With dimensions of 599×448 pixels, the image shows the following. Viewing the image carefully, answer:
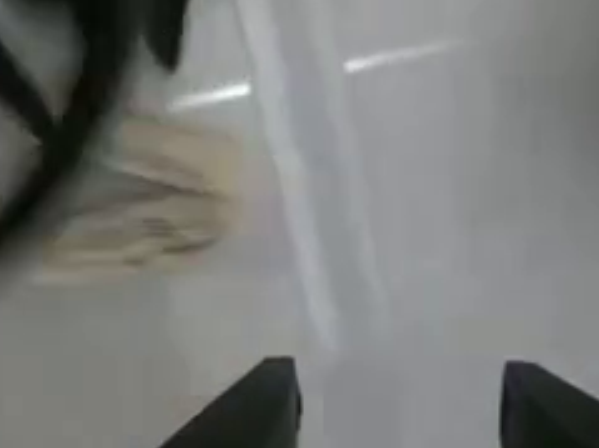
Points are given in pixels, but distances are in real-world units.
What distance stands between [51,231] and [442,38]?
16.8 cm

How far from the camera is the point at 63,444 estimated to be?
30.7cm

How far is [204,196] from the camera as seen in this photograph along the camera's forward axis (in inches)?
11.85

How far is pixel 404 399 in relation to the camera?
1.095ft

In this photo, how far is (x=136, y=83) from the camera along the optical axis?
12.00 inches

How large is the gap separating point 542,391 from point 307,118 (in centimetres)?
23.4

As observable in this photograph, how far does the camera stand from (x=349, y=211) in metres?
0.324

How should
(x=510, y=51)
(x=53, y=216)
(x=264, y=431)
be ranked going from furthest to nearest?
(x=510, y=51)
(x=53, y=216)
(x=264, y=431)

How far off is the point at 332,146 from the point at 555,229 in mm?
103

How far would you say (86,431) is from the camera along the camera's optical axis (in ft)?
1.012

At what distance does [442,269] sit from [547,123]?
0.075 meters

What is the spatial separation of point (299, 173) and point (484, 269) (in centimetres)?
8.8

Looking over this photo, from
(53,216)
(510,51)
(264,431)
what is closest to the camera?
(264,431)

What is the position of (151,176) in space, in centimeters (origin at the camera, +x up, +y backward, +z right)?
(1.7, -30.0, -5.4)

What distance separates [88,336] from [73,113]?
8.2 cm

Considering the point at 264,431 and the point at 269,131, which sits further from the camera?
the point at 269,131

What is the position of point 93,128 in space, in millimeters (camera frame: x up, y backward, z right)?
(35, -301, -75)

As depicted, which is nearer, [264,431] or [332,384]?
[264,431]

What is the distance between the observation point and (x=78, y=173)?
11.82 inches

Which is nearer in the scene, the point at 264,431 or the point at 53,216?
the point at 264,431

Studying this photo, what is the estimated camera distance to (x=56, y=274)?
0.302 meters

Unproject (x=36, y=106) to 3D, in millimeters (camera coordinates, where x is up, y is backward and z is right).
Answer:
(30, -210, -67)

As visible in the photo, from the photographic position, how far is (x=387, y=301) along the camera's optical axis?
0.329 metres
